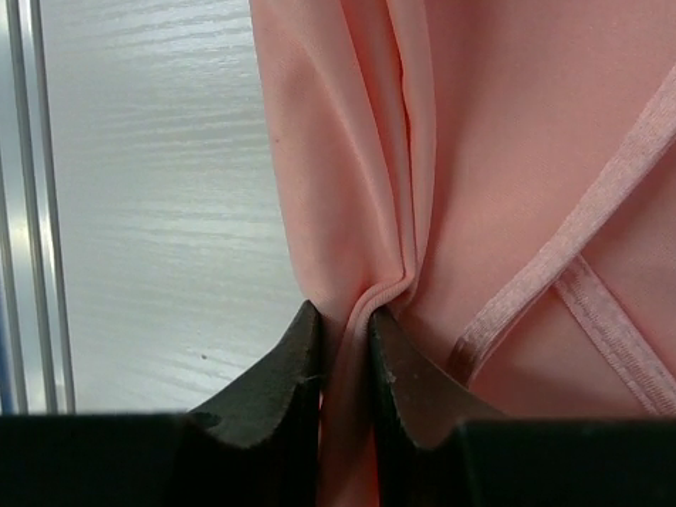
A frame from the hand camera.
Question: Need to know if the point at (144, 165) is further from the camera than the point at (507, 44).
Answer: Yes

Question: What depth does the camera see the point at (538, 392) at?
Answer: 12.4 centimeters

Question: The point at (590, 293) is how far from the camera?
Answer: 11.3 centimeters

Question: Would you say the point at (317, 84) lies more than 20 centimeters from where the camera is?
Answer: No

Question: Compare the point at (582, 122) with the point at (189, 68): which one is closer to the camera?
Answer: The point at (582, 122)

